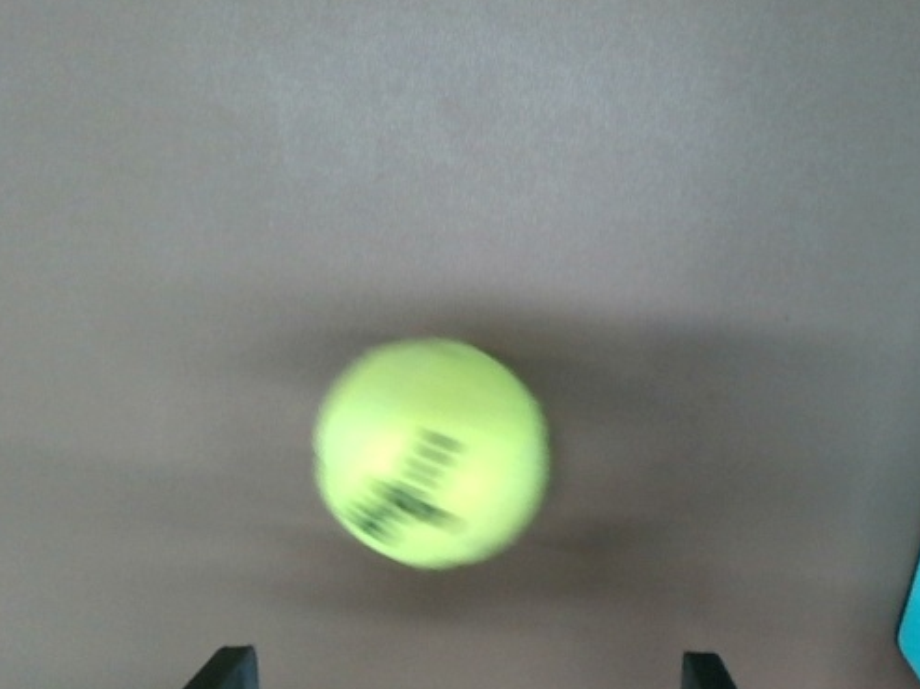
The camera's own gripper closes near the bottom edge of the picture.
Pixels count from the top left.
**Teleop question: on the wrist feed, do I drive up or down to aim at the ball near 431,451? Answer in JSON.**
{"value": "up"}

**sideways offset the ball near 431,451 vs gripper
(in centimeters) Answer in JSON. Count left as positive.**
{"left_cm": 1.2}

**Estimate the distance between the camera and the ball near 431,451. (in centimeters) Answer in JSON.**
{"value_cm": 18.2}

